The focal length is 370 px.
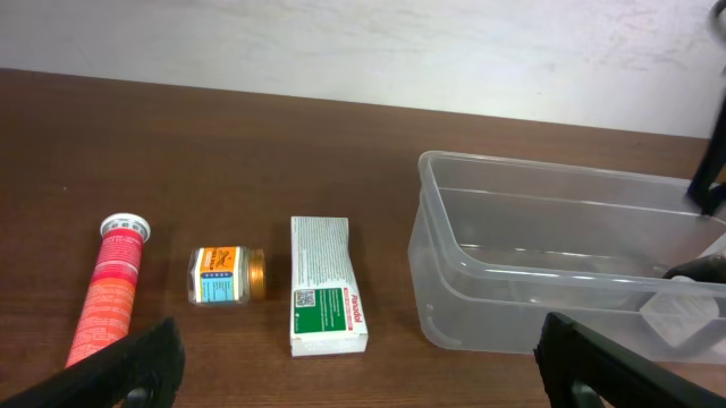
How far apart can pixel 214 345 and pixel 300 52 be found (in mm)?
445

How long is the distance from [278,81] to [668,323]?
1.797ft

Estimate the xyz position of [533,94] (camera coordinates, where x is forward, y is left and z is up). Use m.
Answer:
(0.634, -0.292, 0.191)

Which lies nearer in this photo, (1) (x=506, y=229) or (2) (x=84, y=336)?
(2) (x=84, y=336)

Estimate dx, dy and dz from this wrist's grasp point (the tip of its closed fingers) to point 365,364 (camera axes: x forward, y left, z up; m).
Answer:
(0.161, -0.001, -0.077)

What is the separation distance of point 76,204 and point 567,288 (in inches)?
15.95

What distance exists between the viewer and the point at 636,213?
0.348 metres

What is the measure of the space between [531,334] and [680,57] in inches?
25.55

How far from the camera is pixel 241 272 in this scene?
255 mm

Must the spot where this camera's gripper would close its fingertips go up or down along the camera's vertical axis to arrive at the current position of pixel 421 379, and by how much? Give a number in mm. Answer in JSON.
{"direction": "down", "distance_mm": 87}

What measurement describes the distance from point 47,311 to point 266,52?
1.406ft

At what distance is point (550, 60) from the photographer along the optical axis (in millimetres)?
600

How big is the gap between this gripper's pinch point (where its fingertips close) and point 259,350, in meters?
0.184

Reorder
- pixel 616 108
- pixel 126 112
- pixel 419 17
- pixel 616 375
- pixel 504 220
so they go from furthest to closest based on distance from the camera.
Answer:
1. pixel 616 108
2. pixel 419 17
3. pixel 126 112
4. pixel 504 220
5. pixel 616 375

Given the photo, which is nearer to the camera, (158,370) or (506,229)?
(158,370)

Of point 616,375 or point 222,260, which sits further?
point 222,260

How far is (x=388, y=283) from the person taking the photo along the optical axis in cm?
31.7

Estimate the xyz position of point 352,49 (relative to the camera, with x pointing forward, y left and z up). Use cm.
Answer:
(55.7, 2.0, 23.7)

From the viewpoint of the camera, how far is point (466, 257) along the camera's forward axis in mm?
214

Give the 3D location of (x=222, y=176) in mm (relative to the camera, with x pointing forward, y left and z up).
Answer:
(401, 155, 32)

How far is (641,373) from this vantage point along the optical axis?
0.209ft

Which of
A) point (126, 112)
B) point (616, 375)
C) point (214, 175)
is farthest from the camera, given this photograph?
point (126, 112)

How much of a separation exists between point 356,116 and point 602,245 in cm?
37.0

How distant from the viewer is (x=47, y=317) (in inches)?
9.71

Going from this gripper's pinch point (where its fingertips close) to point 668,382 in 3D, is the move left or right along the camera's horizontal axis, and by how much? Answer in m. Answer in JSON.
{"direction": "right", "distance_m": 0.052}

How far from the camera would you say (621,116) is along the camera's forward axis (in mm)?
678

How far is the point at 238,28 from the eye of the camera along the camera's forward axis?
0.523 metres
